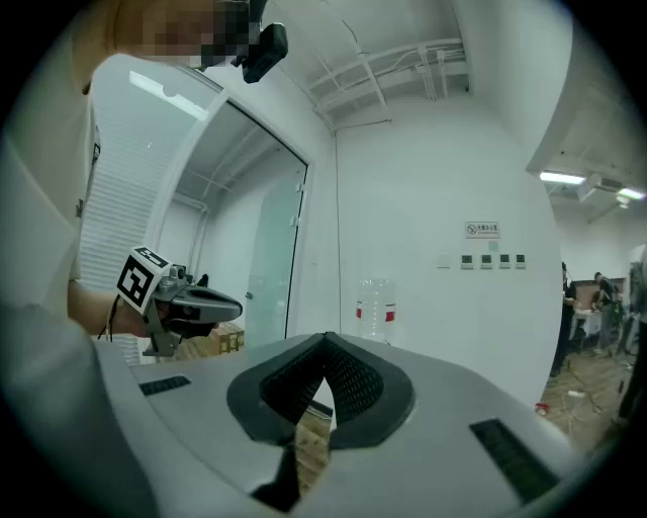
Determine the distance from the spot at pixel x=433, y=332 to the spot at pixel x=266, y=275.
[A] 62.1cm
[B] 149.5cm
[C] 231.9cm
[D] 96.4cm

B

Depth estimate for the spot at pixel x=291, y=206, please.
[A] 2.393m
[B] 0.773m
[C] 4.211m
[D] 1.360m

D

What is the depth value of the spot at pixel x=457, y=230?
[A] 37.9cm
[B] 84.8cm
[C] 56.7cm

B

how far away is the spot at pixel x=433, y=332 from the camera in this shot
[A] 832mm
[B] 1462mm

A

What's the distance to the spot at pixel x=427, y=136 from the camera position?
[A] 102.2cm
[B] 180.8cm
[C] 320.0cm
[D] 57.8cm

A

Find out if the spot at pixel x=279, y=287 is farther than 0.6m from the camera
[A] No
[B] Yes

B

